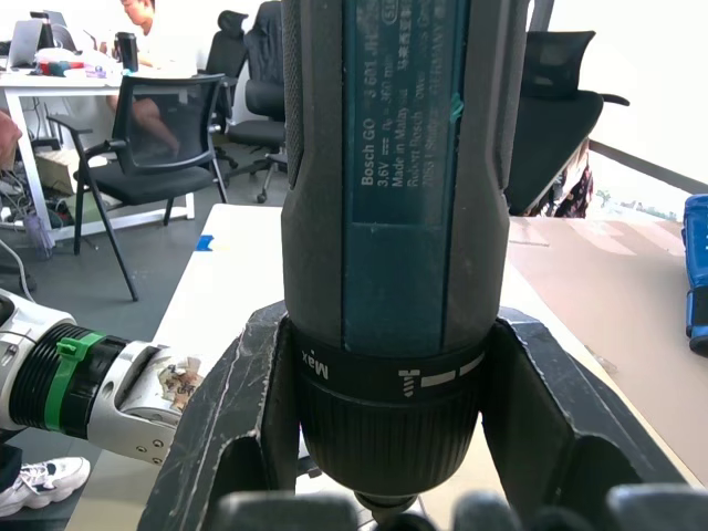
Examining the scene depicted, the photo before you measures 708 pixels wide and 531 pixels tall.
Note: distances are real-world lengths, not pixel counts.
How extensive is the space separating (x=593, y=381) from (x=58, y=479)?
1.184 m

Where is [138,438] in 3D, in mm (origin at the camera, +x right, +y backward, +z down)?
(-111, -217, 91)

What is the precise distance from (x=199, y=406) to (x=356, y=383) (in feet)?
0.079

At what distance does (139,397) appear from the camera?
0.721 ft

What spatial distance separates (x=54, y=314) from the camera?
24.4cm

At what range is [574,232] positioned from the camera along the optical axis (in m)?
0.676

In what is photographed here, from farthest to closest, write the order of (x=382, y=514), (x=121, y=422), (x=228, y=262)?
(x=228, y=262), (x=121, y=422), (x=382, y=514)

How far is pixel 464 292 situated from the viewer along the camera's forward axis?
66 mm

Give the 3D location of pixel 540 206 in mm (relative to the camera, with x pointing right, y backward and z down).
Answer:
(496, -1163, -145)

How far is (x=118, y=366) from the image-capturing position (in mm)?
221

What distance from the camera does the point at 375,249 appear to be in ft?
0.206

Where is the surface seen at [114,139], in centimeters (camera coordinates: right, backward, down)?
(-81.2, -144.0, -40.4)

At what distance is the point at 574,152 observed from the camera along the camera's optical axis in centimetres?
101.6

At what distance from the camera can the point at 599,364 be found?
39.1cm

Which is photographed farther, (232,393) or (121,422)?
(121,422)

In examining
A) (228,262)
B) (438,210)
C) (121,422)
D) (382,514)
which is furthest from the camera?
(228,262)

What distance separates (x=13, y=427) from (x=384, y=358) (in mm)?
255

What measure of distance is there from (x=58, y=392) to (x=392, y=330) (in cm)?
22.0

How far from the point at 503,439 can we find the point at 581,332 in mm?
415

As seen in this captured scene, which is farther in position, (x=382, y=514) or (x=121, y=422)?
(x=121, y=422)

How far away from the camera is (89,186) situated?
4.986 feet

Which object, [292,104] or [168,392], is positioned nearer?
[292,104]
